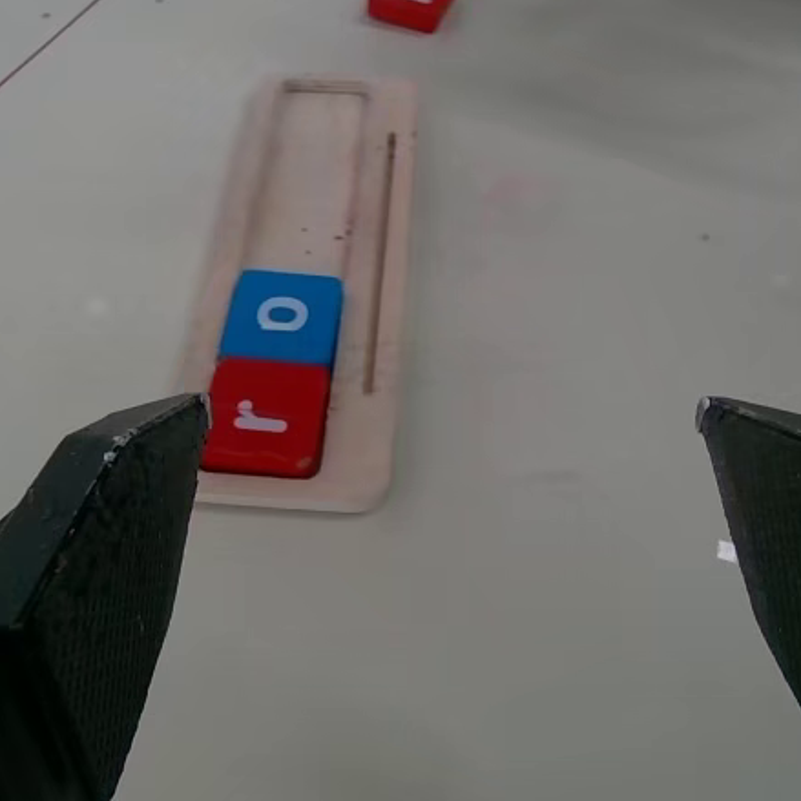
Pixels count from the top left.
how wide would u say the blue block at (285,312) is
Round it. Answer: 3 cm.
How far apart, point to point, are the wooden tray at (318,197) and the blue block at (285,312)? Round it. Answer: 5 cm.
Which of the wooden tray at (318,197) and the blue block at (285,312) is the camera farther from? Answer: The wooden tray.
